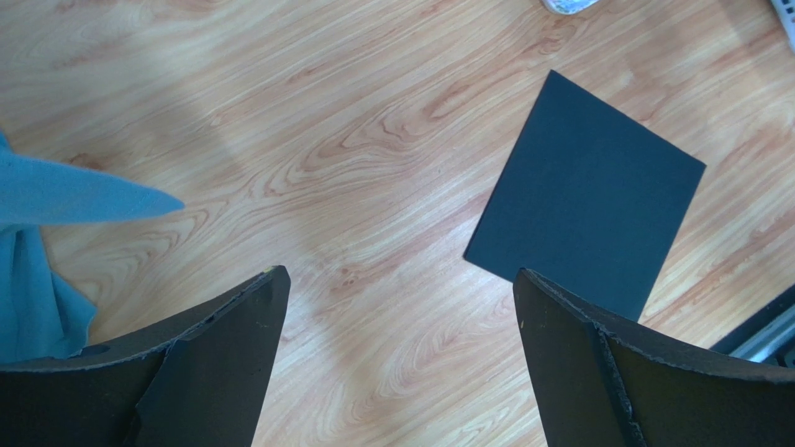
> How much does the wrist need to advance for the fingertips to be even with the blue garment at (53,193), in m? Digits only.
0.032
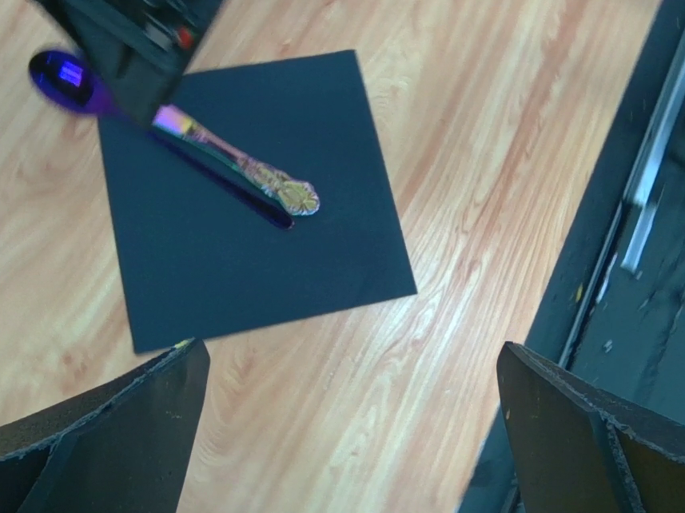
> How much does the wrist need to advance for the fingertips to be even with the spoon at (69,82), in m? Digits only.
0.260
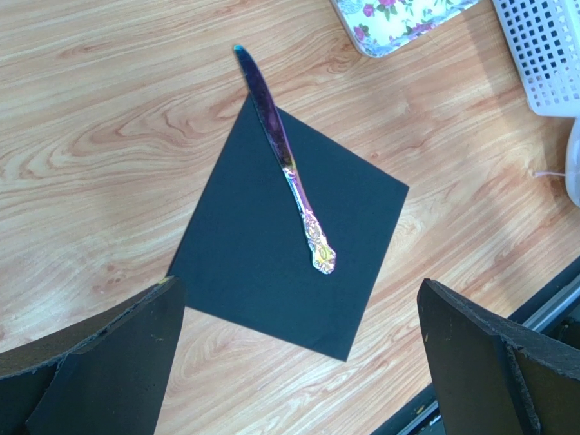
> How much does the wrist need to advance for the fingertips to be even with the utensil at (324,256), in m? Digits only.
0.171
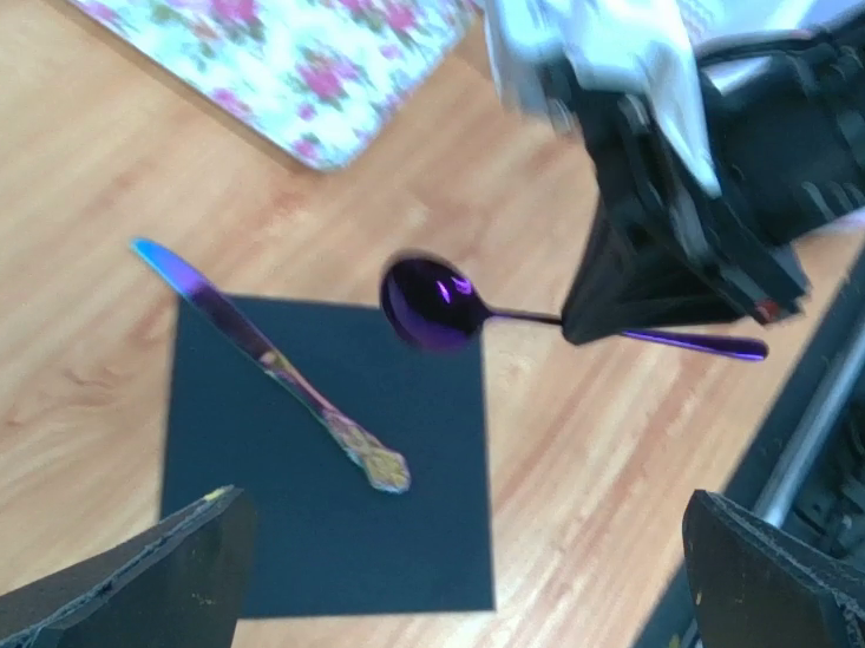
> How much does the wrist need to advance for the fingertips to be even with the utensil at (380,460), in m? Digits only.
0.204
